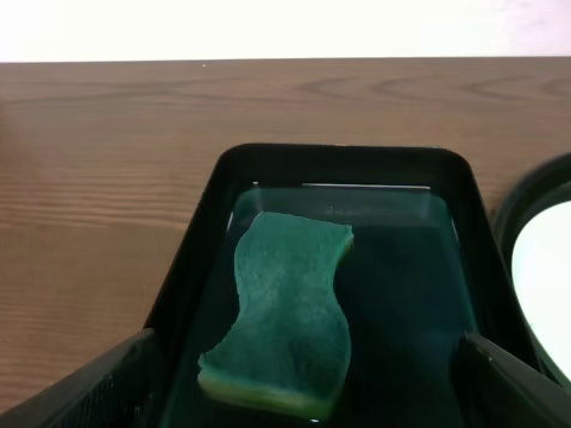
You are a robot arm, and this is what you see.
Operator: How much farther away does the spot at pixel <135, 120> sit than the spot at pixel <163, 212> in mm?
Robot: 120 millimeters.
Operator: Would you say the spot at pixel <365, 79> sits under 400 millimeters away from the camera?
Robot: No.
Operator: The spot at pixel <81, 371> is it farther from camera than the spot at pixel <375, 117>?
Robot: No.
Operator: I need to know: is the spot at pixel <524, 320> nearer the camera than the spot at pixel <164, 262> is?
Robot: Yes.
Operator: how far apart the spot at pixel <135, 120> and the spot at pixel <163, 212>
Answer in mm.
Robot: 173 millimeters.
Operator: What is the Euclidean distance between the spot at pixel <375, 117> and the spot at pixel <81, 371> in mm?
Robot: 386 millimeters.
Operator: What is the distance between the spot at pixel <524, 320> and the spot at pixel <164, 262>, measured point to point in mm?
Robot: 227 millimeters.
